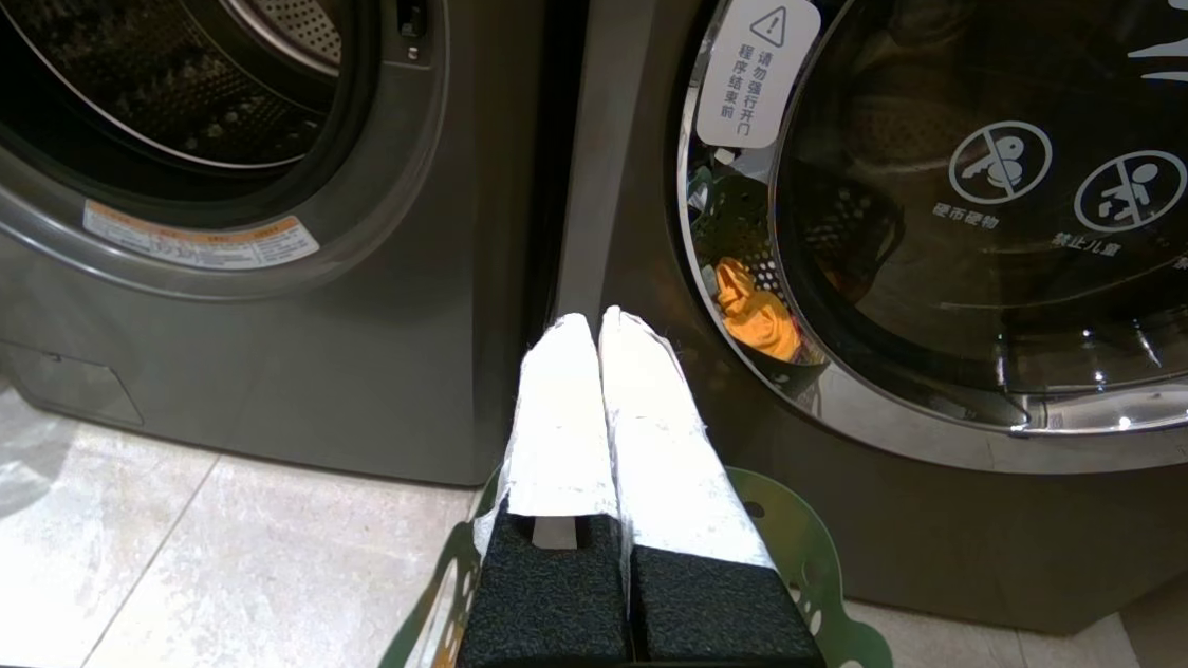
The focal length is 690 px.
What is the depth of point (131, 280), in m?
0.667
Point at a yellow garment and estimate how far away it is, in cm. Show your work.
Pixel: (760, 323)
Edge pixels: (732, 335), (771, 294)
Span in pixels = √((771 - 732)² + (335 - 294)²) = 57 px
Actual span ≈ 4.4 cm
Distance from the camera = focal length × actual span / span in pixels = 690 × 4.4 / 57 = 53.3 cm
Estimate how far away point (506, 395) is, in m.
0.737
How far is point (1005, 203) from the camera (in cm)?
42.2
